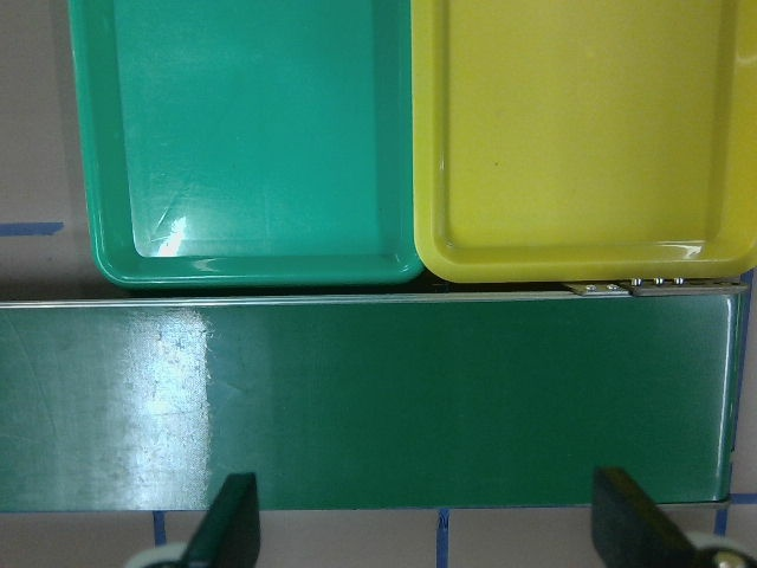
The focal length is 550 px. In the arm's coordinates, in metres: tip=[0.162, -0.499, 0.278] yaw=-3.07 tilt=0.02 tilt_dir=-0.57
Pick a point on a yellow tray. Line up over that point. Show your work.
Yellow tray: pixel (587, 127)
Spot straight below the gripper: (403, 337)
Error right in the picture ≈ 0.142 m
Error up in the picture ≈ 0.146 m
Picture right, in the arm's axes = (cos(yaw), sin(yaw)) = (cos(-3.07), sin(-3.07)) = (-0.997, -0.072)
Picture up, in the arm's axes = (-sin(yaw), cos(yaw)) = (0.072, -0.997)
Move = error right × picture right + error up × picture up = 0.142 × (-0.997, -0.072) + 0.146 × (0.072, -0.997) = (-0.131, -0.156) m
Goal = tip + move = (0.162, -0.499) + (-0.131, -0.156) = (0.031, -0.655) m
Distance to move = √((-0.131)² + (-0.156)²) = 0.204 m
Already lined up (within 0.02 m)? 0.204 ≥ 0.02, so no
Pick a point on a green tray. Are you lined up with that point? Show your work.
Green tray: pixel (248, 129)
Spot straight below the gripper: (403, 337)
Error right in the picture ≈ -0.114 m
Error up in the picture ≈ 0.150 m
Picture right, in the arm's axes = (cos(yaw), sin(yaw)) = (cos(-3.07), sin(-3.07)) = (-0.997, -0.072)
Picture up, in the arm's axes = (-sin(yaw), cos(yaw)) = (0.072, -0.997)
Move = error right × picture right + error up × picture up = -0.114 × (-0.997, -0.072) + 0.150 × (0.072, -0.997) = (0.124, -0.141) m
Goal = tip + move = (0.162, -0.499) + (0.124, -0.141) = (0.286, -0.640) m
Distance to move = √(0.124² + (-0.141)²) = 0.188 m
Lined up (within 0.02 m)? 0.188 ≥ 0.02, so no
